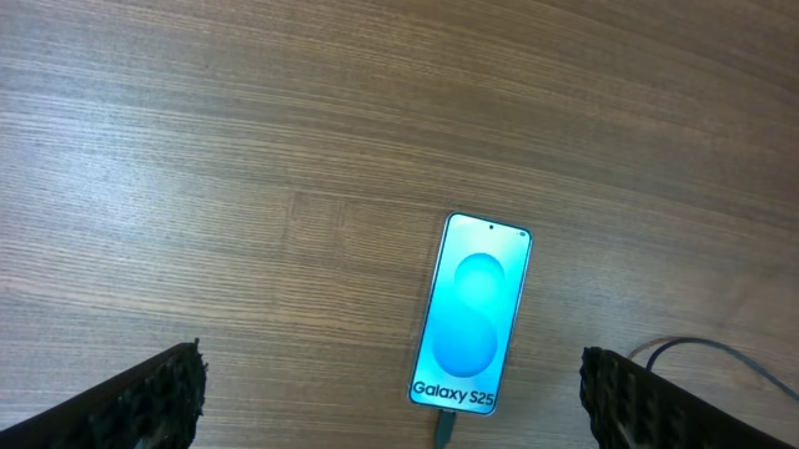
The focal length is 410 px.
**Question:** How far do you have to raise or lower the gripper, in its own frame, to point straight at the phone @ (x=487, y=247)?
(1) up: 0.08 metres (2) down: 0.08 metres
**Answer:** (2)

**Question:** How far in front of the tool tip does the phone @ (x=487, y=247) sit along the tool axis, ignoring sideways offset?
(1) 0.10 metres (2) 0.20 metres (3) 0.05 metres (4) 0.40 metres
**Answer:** (2)

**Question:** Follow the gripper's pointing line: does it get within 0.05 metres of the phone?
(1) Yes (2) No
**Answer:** (2)

